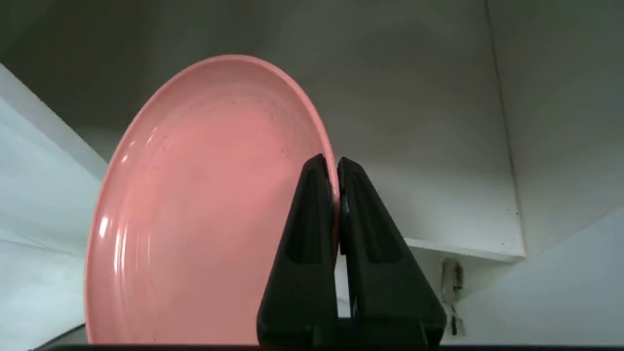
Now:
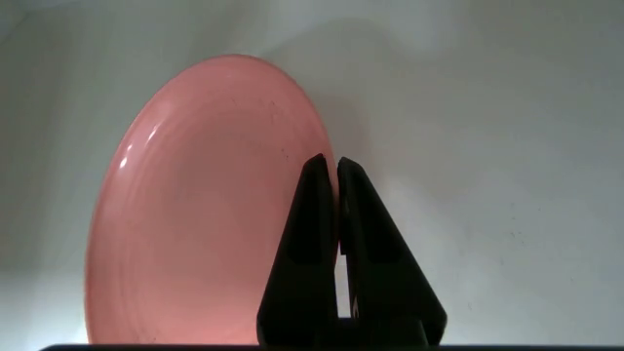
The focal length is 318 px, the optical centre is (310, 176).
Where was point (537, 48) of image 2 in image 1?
[424, 72]
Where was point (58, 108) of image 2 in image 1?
[164, 45]
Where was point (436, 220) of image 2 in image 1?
[362, 129]
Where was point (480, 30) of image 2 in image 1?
[405, 59]
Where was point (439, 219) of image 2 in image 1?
[363, 129]
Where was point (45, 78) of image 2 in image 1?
[154, 24]
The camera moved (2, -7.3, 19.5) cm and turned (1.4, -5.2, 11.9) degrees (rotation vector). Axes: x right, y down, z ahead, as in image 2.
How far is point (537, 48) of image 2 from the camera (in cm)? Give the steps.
Same point in image 1: (424, 72)
Lens distortion: small
Without the rotation = (424, 72) rotated by (-1.4, 5.2, -11.9) degrees = (432, 52)
Disparity in x = 432 − 537 = -105 px
Pixels from centre = 432 − 310 = 122 px
Depth = (focal length × move right − pixels from centre × move ahead) / disparity = (318 × 2 − 122 × 19.5) / (-105) = (636 − 2379) / (-105) = -1743 / (-105) = 16.6 cm
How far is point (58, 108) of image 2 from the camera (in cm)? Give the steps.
Same point in image 1: (164, 45)
Lens distortion: small
Without the rotation = (164, 45) rotated by (-1.4, 5.2, -11.9) degrees = (177, 87)
Disparity in x = 177 − 58 = 119 px
Pixels from centre = 177 − 310 = -133 px
Depth = (focal length × move right − pixels from centre × move ahead) / disparity = (318 × 2 − (-133) × 19.5) / 119 = (636 − (-2593.5)) / 119 = 3229.5 / 119 = 27.1 cm
